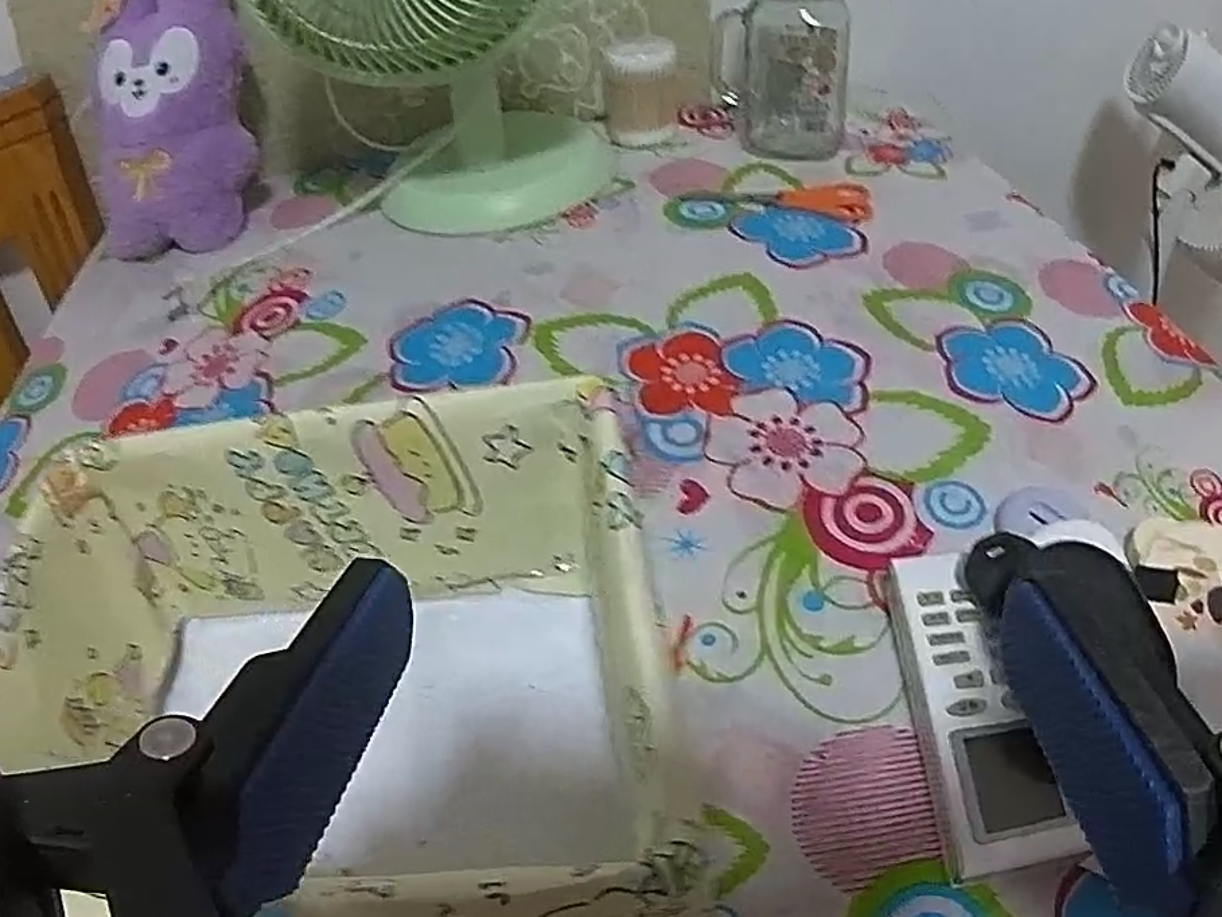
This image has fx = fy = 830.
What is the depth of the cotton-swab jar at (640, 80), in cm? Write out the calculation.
True size ~ 8.5 cm
Edges: (638, 37), (645, 146)
Size in the image = sqrt((645 - 638)**2 + (146 - 37)**2) = 109 px
Distance from the camera = focal length * true size / size in the image = 830 * 8.5 / 109 = 64.7 cm
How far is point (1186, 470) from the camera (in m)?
0.34
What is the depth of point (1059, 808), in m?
0.20
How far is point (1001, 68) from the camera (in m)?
0.77
